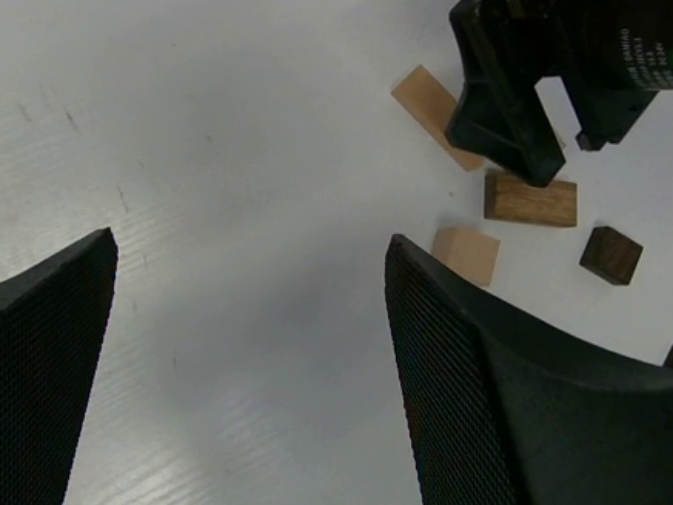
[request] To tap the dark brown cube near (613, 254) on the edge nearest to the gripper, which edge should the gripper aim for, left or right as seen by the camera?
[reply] Left.
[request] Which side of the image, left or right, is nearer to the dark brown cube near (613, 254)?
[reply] Right.
